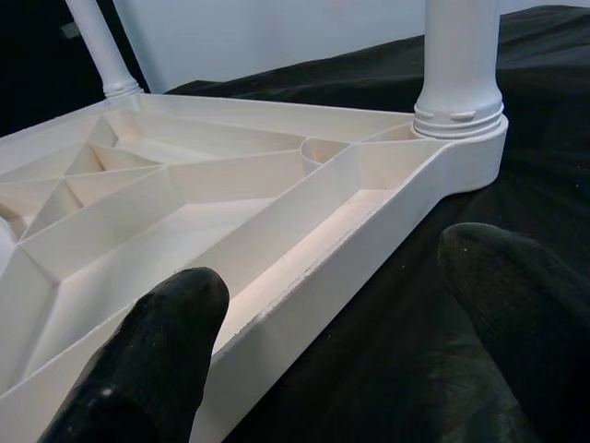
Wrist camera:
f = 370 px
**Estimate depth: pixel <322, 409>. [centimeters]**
13.7

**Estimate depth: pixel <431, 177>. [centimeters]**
21.0

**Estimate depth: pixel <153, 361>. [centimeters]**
6.5

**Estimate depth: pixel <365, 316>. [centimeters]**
17.0

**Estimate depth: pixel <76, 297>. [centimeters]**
22.1

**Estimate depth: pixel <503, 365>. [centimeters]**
7.7

